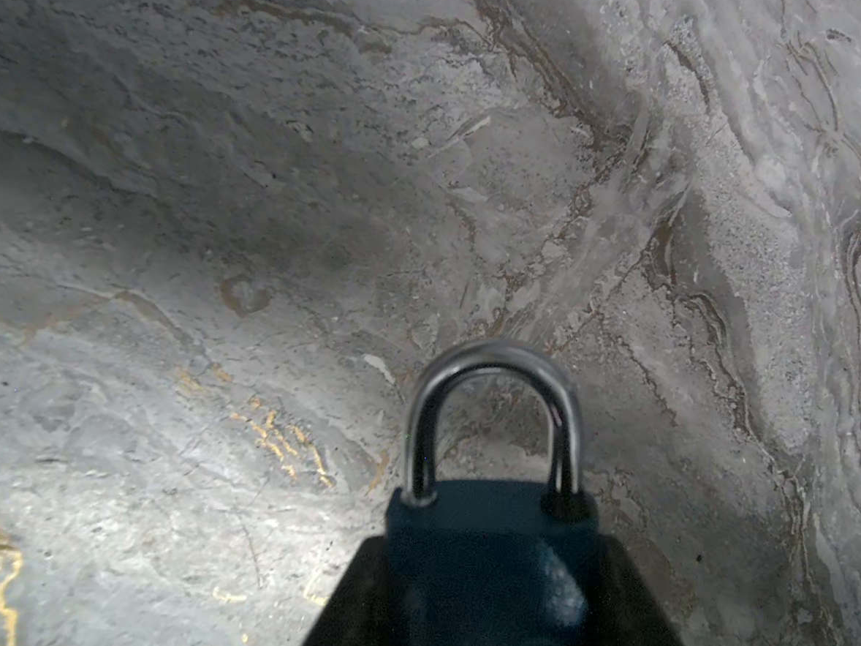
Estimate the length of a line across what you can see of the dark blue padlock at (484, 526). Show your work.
Actual size ≈ 3.6 cm
Endpoints: (387, 526), (597, 526)
Size in the image = 597 - 387 = 210 px
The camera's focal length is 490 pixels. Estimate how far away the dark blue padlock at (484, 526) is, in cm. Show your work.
Distance = focal length * actual size / size in the image = 490 * 3.6 / 210 = 8.4 cm
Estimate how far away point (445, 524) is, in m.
0.081
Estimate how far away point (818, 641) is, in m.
0.304
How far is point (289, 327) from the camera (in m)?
0.166
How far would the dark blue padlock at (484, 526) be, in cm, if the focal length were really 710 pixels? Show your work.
Distance = focal length * actual size / size in the image = 710 * 3.6 / 210 = 12.2 cm
